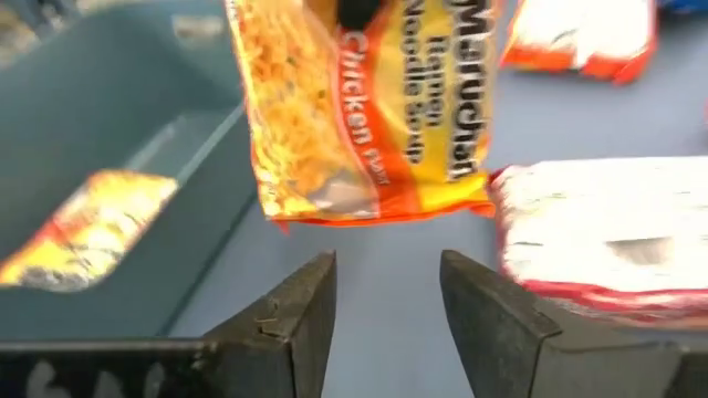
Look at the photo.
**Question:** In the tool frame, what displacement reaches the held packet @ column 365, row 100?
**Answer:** 0.007 meters left, 0.045 meters up and 0.050 meters forward

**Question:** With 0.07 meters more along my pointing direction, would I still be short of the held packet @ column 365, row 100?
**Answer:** No

